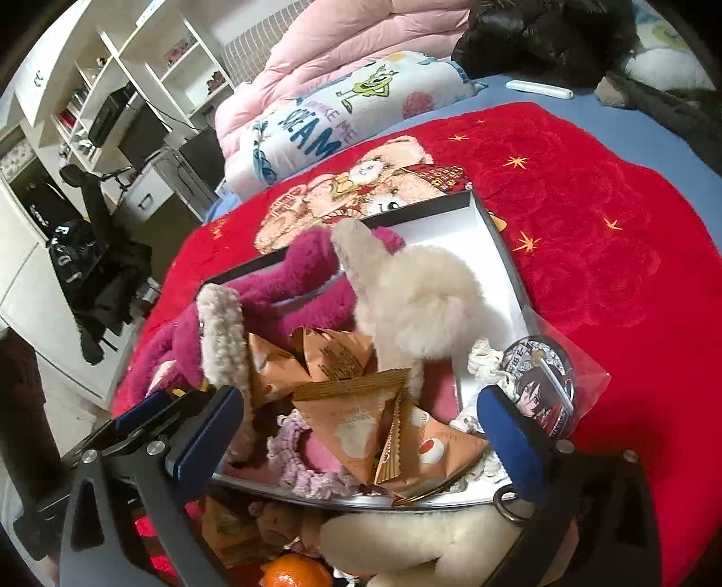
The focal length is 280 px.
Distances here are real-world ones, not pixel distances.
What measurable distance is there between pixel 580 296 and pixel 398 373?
0.132 m

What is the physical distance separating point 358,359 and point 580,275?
0.163m

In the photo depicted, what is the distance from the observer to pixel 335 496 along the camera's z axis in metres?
0.114

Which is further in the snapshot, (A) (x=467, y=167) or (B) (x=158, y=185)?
(B) (x=158, y=185)

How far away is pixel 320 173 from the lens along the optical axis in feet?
1.473

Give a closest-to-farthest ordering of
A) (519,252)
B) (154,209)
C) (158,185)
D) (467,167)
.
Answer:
(519,252), (467,167), (158,185), (154,209)

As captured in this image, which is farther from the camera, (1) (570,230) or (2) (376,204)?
(2) (376,204)

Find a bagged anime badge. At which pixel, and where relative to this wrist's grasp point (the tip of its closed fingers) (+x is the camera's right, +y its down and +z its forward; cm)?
(542, 384), offset (7.4, -0.4, -3.5)

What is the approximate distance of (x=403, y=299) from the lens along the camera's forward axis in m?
0.126

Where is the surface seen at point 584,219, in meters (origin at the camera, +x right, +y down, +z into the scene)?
(0.183, -0.071, 0.164)

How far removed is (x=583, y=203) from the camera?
6.74 inches

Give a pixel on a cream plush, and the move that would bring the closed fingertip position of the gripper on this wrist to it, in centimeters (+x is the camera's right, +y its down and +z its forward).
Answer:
(429, 533), offset (2.4, 4.6, -5.5)

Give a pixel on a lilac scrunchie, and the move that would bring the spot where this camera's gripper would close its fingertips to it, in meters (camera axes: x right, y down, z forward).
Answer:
(307,474), offset (-0.031, 0.059, 0.006)

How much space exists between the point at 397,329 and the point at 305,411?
5.5cm

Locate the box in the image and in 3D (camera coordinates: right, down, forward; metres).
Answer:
(497, 253), at (0.093, -0.036, 0.170)

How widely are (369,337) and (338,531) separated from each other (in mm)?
116

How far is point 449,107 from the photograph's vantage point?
437 millimetres

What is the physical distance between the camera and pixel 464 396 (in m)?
0.138

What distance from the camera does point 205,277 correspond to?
1.331 ft

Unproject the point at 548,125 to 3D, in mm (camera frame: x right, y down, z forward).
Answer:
(258, -248, 254)

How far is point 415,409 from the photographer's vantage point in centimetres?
12.3
